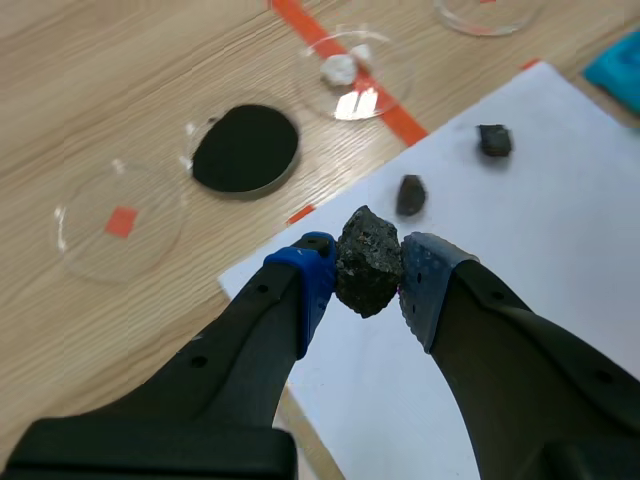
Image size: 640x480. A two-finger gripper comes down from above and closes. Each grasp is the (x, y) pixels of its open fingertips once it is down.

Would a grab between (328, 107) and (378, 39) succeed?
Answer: Yes

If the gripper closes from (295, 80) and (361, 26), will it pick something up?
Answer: No

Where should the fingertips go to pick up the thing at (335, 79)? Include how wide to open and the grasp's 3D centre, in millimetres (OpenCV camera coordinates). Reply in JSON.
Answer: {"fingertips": [[319, 110], [370, 30]], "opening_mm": 88, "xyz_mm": [18, -137, 301]}

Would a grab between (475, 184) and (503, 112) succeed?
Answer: Yes

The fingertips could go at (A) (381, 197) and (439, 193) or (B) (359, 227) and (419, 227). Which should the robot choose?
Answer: A

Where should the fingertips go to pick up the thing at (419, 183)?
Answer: [[380, 198], [443, 200]]

